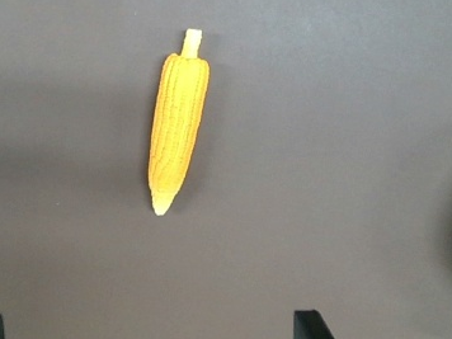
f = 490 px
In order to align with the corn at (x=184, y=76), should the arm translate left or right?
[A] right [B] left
[A] right
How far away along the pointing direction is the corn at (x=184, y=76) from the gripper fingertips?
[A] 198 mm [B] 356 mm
[B] 356 mm
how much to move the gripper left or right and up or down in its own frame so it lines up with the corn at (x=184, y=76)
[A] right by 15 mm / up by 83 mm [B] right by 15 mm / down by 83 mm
[A] right by 15 mm / up by 83 mm
